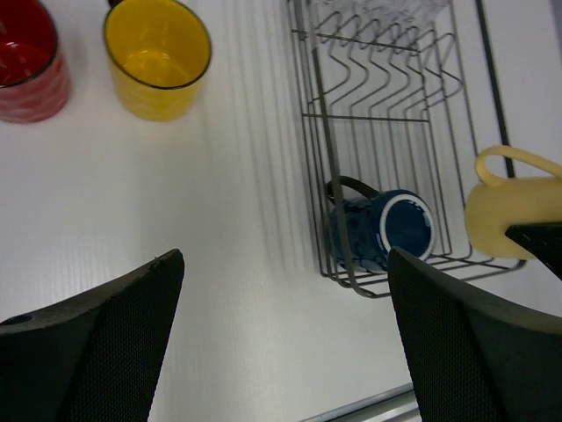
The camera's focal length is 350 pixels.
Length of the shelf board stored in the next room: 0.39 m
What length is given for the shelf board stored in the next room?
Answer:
The shelf board is given as 0.39 m long.
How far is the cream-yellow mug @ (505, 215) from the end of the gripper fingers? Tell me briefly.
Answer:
roughly 258mm
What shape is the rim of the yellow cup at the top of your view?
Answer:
The rim is round.
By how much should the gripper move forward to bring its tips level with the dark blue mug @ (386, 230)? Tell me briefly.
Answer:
115mm forward.
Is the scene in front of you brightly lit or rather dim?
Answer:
Rather dim
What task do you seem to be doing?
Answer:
Placing mugs in a wire rack
